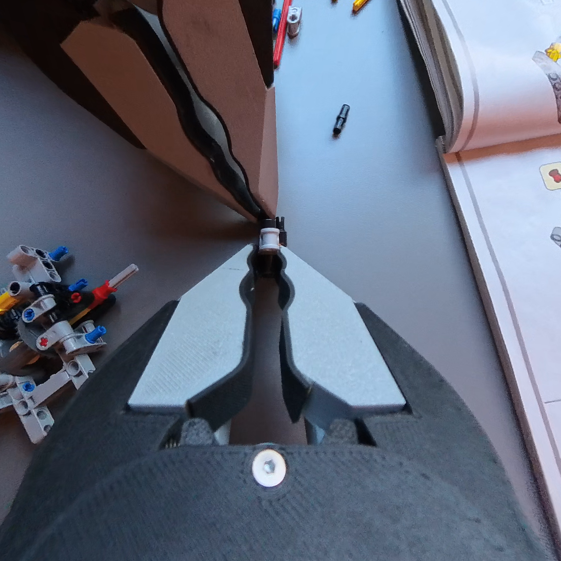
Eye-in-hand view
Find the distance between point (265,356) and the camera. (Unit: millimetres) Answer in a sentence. The camera is separated from point (265,356) by 149 millimeters.
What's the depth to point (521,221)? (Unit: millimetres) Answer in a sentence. The scene depth at point (521,221) is 148 millimeters.
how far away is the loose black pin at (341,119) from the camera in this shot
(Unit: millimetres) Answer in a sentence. The z-distance from the camera to the loose black pin at (341,119) is 159 millimeters.
